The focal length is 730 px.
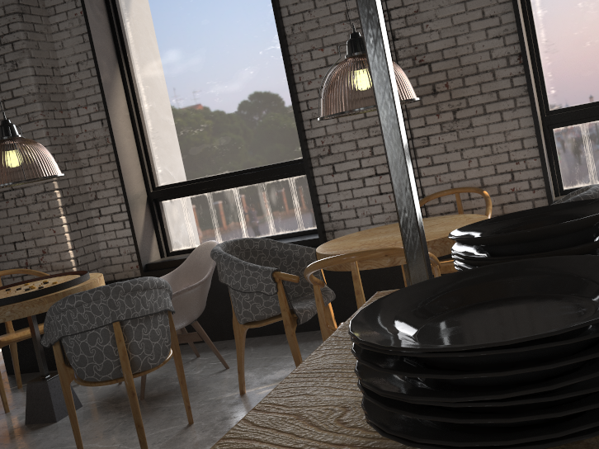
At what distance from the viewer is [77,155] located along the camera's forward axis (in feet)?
19.8

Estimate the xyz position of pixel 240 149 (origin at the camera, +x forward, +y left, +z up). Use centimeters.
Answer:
(585, 47, 60)

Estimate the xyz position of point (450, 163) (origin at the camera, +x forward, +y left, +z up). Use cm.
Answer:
(495, -104, 42)

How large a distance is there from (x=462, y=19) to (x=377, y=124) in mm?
914

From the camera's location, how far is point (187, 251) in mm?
6142

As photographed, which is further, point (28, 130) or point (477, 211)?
point (28, 130)

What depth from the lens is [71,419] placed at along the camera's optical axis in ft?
12.7

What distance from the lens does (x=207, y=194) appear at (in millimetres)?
6035

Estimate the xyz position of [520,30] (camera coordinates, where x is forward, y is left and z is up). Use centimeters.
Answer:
(457, -141, 124)

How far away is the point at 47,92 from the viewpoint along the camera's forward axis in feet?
19.1

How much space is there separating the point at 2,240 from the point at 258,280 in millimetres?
3060

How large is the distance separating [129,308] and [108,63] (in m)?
3.03

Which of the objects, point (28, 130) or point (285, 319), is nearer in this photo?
point (285, 319)

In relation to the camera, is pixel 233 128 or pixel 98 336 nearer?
pixel 98 336

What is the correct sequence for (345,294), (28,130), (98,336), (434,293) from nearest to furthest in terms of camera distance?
1. (434,293)
2. (98,336)
3. (345,294)
4. (28,130)

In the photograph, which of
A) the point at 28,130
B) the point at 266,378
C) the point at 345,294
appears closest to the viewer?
the point at 266,378

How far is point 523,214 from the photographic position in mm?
1155

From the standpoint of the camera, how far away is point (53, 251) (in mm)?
5885

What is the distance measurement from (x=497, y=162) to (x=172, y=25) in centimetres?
284

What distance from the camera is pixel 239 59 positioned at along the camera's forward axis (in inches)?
225

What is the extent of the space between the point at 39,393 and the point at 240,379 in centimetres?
131

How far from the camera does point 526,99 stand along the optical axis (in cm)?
469

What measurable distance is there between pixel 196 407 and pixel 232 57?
2760 mm
